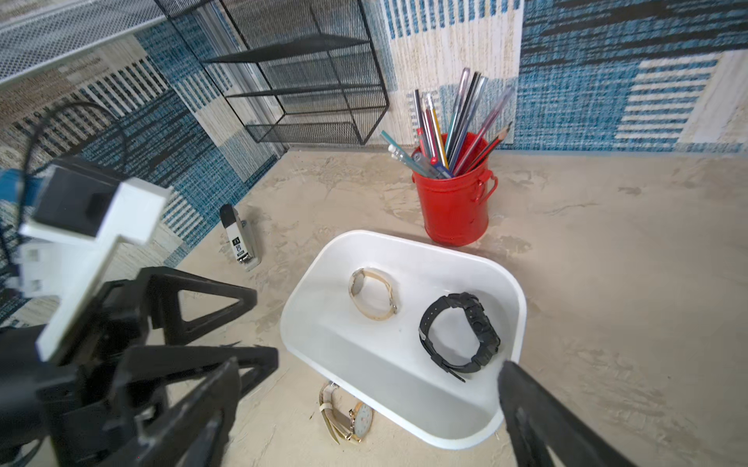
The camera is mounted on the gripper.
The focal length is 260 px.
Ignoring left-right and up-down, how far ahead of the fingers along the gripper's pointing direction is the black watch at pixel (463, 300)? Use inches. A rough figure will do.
~6in.
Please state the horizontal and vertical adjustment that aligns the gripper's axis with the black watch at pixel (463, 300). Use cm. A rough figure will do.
10cm right / 10cm down.
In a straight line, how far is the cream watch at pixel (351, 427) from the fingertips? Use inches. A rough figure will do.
~9in.
